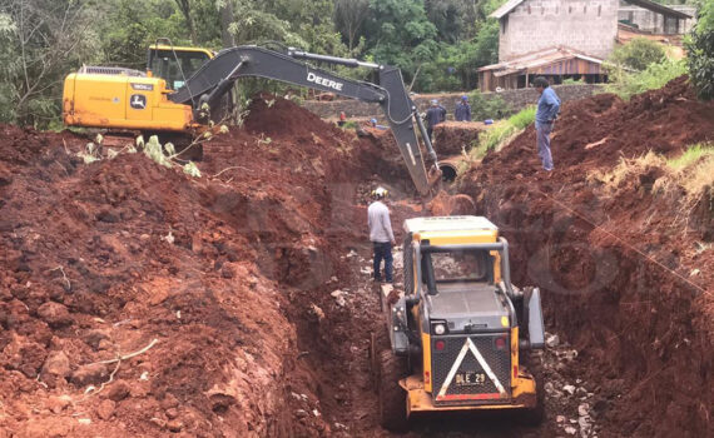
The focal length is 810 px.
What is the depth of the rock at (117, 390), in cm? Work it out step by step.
Edge pixels: (107, 392), (130, 391)
Real size ≈ 16.7 cm
Apparent size = √((130 - 107)² + (392 - 391)²) = 23 px
Distance = focal length × real size / apparent size = 810 × 16.7 / 23 = 588.1 cm
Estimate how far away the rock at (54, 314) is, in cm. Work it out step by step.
Edge pixels: (37, 314), (71, 314)
Real size ≈ 29.0 cm
Apparent size = 71 - 37 = 34 px
Distance = focal length × real size / apparent size = 810 × 29.0 / 34 = 690.9 cm
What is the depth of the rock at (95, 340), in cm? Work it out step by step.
Edge pixels: (83, 339), (110, 339)
Real size ≈ 23.2 cm
Apparent size = 110 - 83 = 27 px
Distance = focal length × real size / apparent size = 810 × 23.2 / 27 = 696.0 cm
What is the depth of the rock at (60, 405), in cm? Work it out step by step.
Edge pixels: (45, 404), (71, 404)
Real size ≈ 17.6 cm
Apparent size = 71 - 45 = 26 px
Distance = focal length × real size / apparent size = 810 × 17.6 / 26 = 548.3 cm
